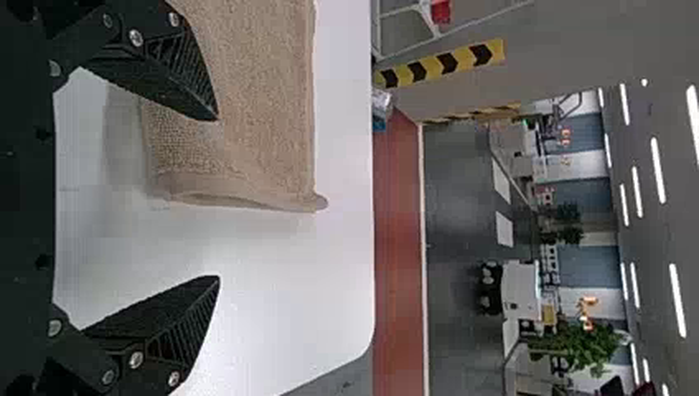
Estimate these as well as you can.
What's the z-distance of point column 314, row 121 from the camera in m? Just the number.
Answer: 0.34
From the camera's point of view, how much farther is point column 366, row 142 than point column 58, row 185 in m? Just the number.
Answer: 0.28
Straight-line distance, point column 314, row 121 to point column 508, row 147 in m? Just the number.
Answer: 6.86
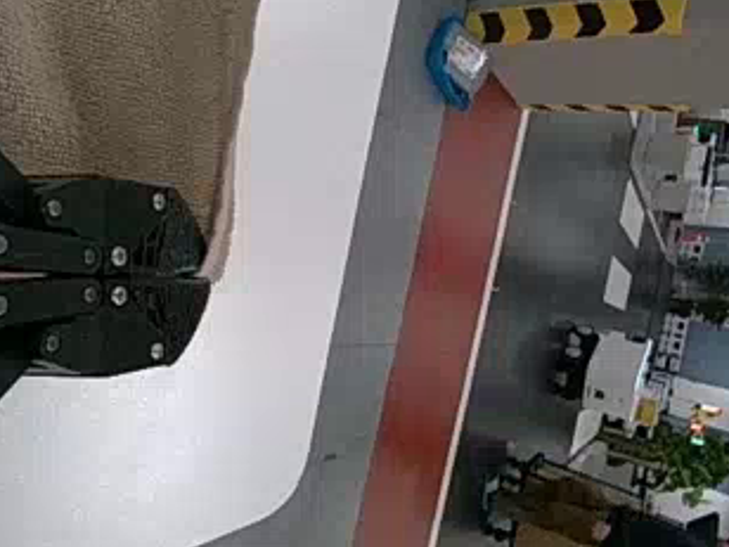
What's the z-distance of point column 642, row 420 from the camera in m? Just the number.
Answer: 7.25
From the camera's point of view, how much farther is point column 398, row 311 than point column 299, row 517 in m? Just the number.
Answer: 0.31
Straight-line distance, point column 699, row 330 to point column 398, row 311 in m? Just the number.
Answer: 13.01
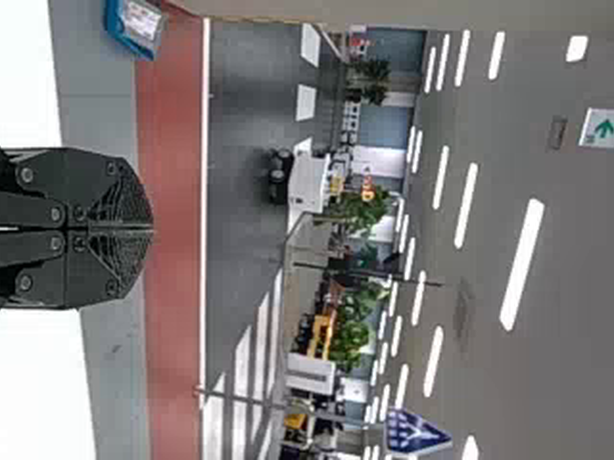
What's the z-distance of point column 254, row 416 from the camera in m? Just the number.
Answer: 5.93
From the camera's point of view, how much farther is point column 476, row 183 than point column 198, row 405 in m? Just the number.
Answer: 2.30
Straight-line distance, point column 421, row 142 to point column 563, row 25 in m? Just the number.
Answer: 9.88
